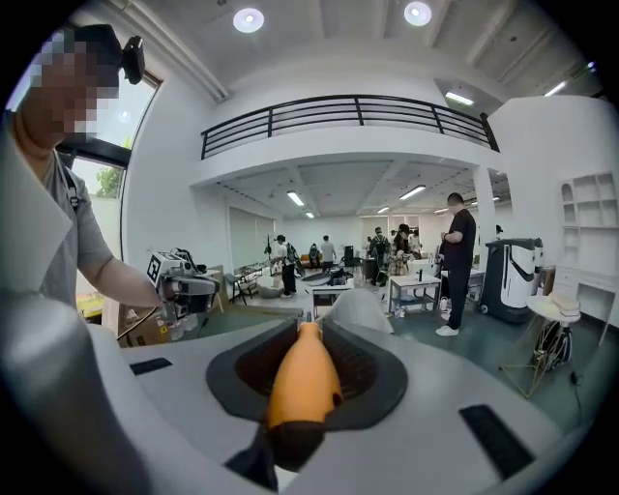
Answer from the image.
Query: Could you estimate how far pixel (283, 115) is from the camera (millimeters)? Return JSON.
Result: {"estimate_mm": 2016}
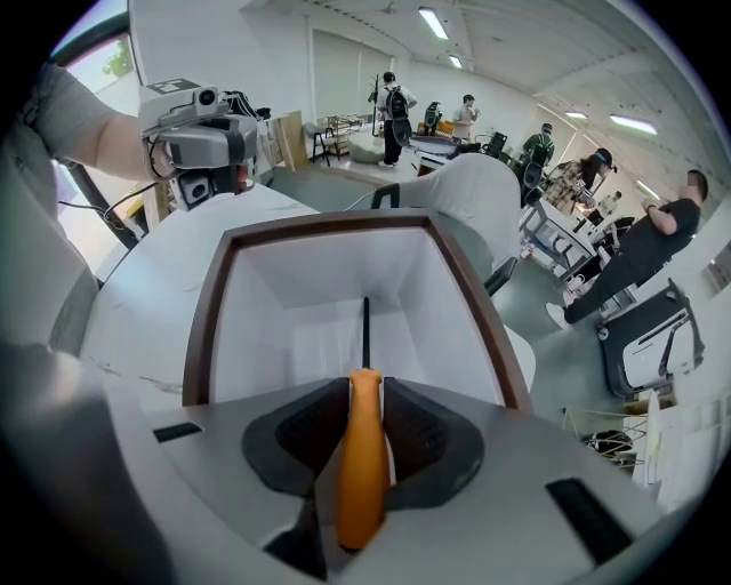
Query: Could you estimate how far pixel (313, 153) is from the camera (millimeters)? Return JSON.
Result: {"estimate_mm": 2460}
